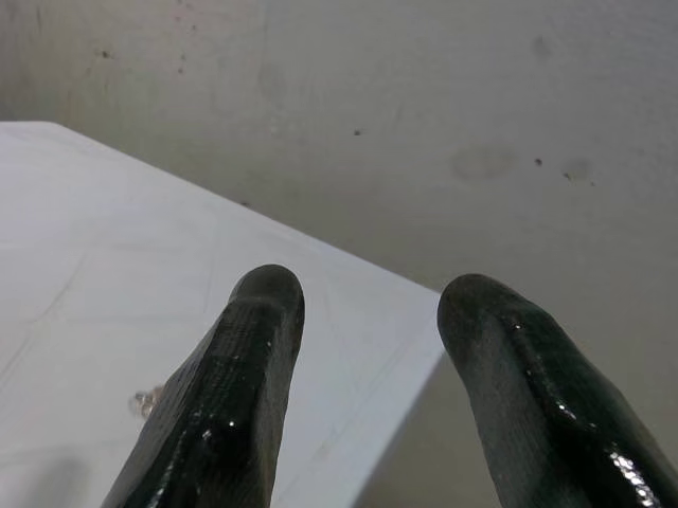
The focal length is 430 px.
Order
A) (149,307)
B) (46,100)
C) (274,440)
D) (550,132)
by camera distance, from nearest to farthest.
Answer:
(274,440) → (149,307) → (550,132) → (46,100)

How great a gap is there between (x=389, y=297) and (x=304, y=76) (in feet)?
1.234

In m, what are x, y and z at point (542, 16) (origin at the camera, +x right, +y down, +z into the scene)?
(0.209, -0.251, 0.449)

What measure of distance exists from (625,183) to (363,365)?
34.9cm

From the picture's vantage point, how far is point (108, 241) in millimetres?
400

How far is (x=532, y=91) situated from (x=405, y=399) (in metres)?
0.373

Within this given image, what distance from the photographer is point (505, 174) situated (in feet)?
1.673

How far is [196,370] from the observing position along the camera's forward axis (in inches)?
2.48

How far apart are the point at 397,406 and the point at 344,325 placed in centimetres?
8.8

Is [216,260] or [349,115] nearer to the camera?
[216,260]

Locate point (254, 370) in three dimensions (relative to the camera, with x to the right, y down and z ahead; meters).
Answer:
(-0.013, 0.017, 0.062)

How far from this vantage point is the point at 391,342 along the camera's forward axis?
34.7cm

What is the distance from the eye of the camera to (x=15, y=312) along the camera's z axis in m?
0.300

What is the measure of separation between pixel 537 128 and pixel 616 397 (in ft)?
1.591

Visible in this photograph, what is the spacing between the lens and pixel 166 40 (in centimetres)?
77.2

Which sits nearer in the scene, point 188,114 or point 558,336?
point 558,336

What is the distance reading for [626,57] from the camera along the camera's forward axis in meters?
0.425

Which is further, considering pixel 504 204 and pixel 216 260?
pixel 504 204

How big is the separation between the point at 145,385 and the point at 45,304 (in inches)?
4.51

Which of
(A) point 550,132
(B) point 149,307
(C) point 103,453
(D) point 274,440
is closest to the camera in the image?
(D) point 274,440

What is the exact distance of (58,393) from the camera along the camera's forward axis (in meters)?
0.250

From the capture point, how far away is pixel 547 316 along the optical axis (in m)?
0.076

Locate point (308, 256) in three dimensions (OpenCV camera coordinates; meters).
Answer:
(-0.036, 0.002, 0.446)
